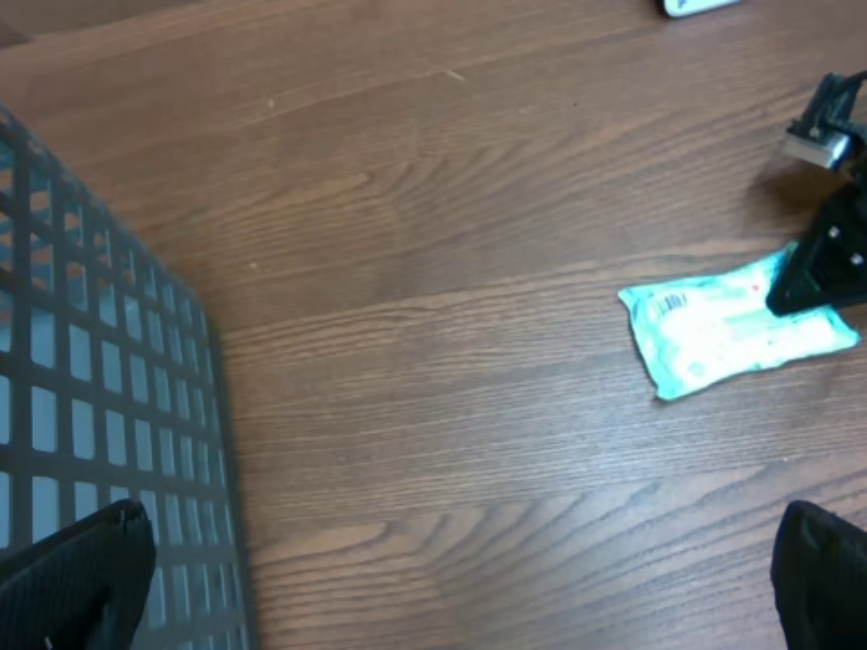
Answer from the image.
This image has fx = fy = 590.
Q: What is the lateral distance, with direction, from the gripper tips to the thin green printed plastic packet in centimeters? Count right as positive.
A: 17.7
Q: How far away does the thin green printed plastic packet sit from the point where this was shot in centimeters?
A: 40.2
